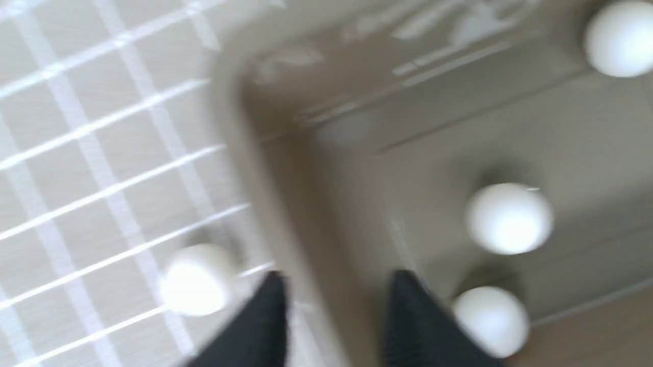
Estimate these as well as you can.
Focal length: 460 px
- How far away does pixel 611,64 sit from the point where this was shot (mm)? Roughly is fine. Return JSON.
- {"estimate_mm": 253}
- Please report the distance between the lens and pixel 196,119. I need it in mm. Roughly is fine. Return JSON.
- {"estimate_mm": 287}
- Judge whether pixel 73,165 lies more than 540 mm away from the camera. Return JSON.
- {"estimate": false}
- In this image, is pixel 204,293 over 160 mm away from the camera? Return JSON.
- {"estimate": true}
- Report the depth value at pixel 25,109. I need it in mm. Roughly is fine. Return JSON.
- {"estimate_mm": 288}
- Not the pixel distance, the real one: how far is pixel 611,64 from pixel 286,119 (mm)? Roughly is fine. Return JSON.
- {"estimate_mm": 181}
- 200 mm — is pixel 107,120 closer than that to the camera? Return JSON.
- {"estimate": false}
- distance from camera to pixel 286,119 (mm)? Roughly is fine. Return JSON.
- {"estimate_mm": 268}
